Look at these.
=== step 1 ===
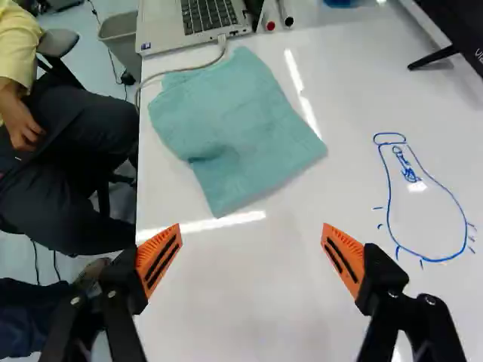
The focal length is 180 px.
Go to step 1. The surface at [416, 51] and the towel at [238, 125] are 347 mm apart.
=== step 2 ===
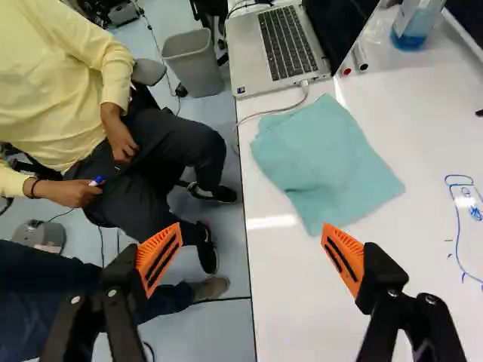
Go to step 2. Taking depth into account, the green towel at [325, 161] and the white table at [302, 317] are 240 mm apart.
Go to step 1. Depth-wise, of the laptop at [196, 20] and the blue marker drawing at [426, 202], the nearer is the blue marker drawing.
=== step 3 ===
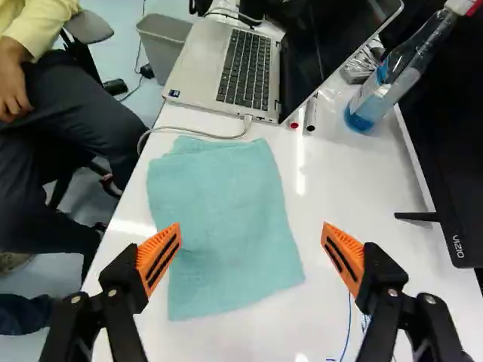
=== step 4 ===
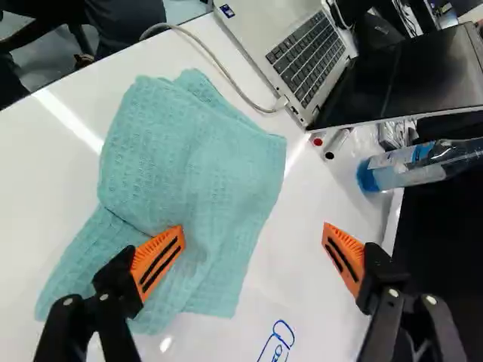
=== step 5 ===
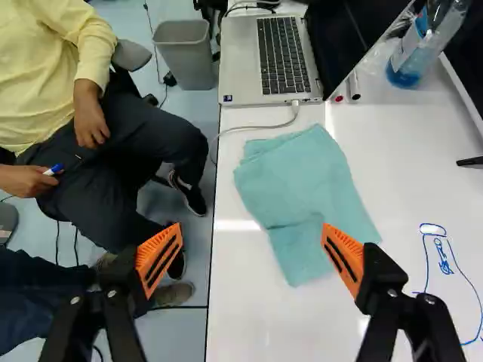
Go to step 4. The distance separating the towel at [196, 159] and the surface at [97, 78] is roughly 118 mm.
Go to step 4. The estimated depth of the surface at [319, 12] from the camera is 388 mm.
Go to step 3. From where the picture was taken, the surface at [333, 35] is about 289 mm away.
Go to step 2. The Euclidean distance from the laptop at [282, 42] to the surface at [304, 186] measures 398 mm.
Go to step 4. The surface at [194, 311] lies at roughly 169 mm from the camera.
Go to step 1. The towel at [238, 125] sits 236 mm from the camera.
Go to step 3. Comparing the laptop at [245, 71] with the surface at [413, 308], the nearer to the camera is the surface at [413, 308].
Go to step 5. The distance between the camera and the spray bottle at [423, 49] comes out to 325 mm.
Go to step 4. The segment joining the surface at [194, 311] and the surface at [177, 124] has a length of 177 mm.
